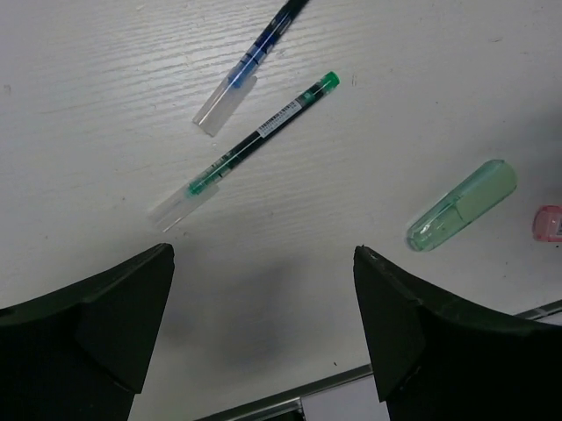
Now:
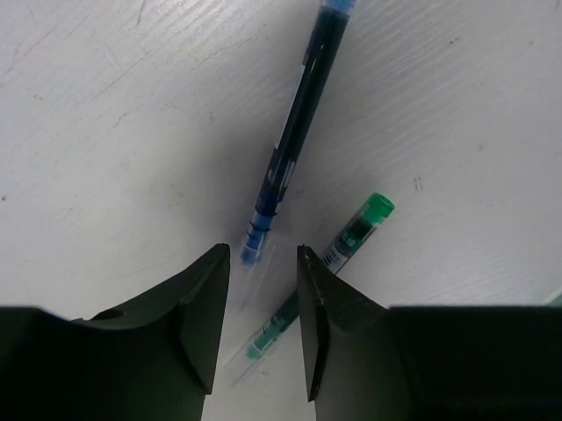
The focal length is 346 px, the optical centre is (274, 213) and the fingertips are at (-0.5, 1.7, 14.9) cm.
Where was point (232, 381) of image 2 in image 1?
[157, 228]
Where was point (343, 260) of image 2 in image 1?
[299, 108]
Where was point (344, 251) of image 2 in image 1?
[301, 101]
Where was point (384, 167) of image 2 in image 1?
[339, 57]
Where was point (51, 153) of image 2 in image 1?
out of view
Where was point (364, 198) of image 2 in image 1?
[323, 74]
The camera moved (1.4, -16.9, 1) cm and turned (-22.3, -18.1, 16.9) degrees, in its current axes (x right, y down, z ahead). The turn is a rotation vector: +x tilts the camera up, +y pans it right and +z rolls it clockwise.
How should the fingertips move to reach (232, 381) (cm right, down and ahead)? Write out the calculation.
Match in image 1: (157, 228)
Lens distortion: small
Corrected for the turn = (157, 228) rotated by (22.3, 18.1, -16.9) degrees = (257, 110)
Shift in y = 110 - 381 = -271 px
Pixels from centre = 110 - 213 = -103 px
Depth = (focal length · move down - pixels from centre · move ahead) / shift = (346 · (-16.9) - (-103) · 1) / (-271) = (-5847.4 - (-103)) / (-271) = -5744.4 / (-271) = 21.2 cm
Right of the camera = (x - centre x) · depth / focal length = (232 - 274) · 21.2 / 346 = -2.6 cm
Down from the camera = (y - centre y) · depth / focal length = (381 - 213) · 21.2 / 346 = 10.3 cm
From the fingertips = (right, down, depth) - fingertips = (-2.6, 10.3, 21.2) - (-0.5, 1.7, 14.9) = (-2.1, 8.6, 6.3) cm
Would the fingertips close on that exact spot? no
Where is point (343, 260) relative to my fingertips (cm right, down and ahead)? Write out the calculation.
Match in image 1: (299, 108)
Lens distortion: small
Corrected for the turn = (299, 108) rotated by (22.3, 18.1, -16.9) degrees = (368, -107)
Shift in y = -107 - 260 = -367 px
Pixels from centre = -107 - 213 = -320 px
Depth = (focal length · move down - pixels from centre · move ahead) / shift = (346 · (-16.9) - (-320) · 1) / (-367) = (-5847.4 - (-320)) / (-367) = -5527.4 / (-367) = 15.1 cm
Right of the camera = (x - centre x) · depth / focal length = (343 - 274) · 15.1 / 346 = 3.0 cm
Down from the camera = (y - centre y) · depth / focal length = (260 - 213) · 15.1 / 346 = 2.1 cm
From the fingertips = (right, down, depth) - fingertips = (3.0, 2.1, 15.1) - (-0.5, 1.7, 14.9) = (3.5, 0.4, 0.2) cm
Would the fingertips close on that exact spot? maybe
